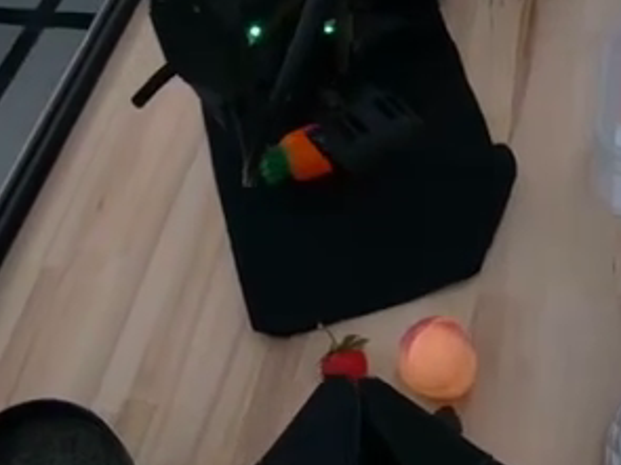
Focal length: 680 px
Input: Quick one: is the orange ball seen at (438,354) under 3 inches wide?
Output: Yes
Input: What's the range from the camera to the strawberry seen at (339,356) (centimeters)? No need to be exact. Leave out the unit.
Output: 45
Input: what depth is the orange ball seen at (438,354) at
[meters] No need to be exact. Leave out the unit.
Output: 0.42
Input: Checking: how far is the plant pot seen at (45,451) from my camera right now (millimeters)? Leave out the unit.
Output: 396
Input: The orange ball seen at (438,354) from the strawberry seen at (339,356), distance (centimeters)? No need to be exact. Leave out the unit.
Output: 7
